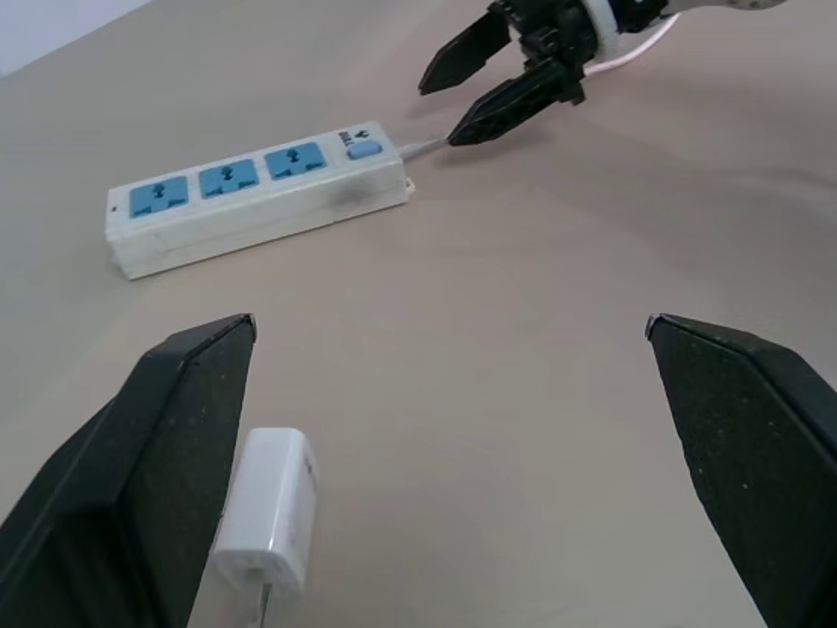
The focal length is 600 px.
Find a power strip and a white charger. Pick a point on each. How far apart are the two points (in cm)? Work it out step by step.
Power strip: at (203, 212), depth ~ 32.0 cm
White charger: at (264, 539), depth ~ 18.4 cm
Gap in the image plane ~ 13.4 cm
Depth gap = 32.0 - 18.4 = 13.6 cm
Distance = sqrt(gap in the image plane**2 + depth gap**2) = sqrt(13.4**2 + 13.6**2) = 19.1 cm
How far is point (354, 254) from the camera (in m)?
0.327
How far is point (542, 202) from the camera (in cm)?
34.4
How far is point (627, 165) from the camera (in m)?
0.361
